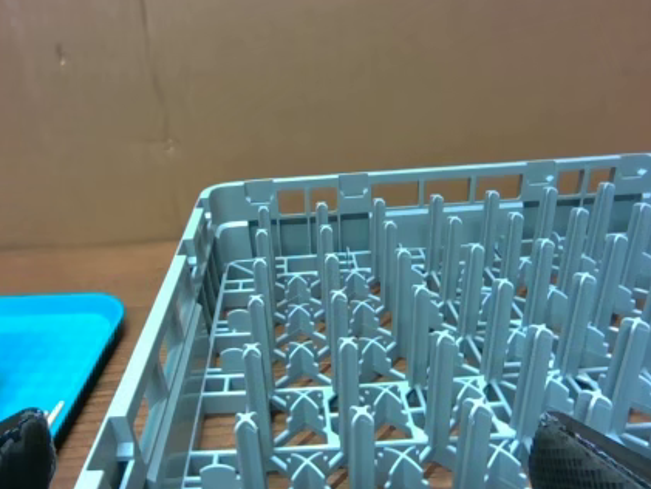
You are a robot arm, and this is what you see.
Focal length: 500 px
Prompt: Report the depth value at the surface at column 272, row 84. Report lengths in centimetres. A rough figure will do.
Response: 56 cm.

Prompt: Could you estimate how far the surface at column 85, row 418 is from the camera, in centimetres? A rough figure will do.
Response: 35 cm.

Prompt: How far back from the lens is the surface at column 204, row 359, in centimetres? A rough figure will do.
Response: 37 cm.

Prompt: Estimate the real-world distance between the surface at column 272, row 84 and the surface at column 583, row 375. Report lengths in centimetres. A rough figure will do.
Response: 41 cm.

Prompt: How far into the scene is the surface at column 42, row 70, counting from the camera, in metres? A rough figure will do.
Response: 0.54 m.

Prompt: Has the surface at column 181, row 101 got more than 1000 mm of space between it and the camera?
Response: No.

